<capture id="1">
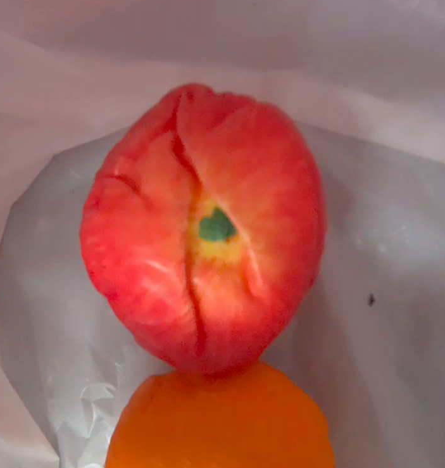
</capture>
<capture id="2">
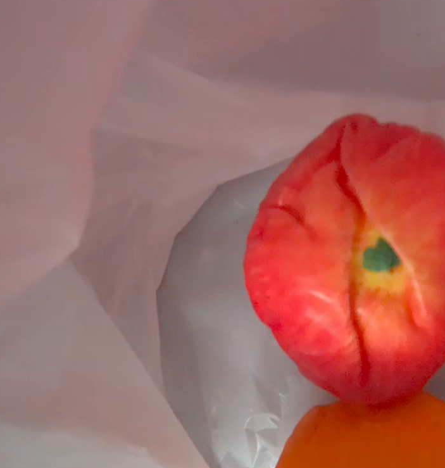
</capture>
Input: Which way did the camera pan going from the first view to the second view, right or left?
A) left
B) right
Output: A
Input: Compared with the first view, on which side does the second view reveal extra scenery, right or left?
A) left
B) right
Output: A
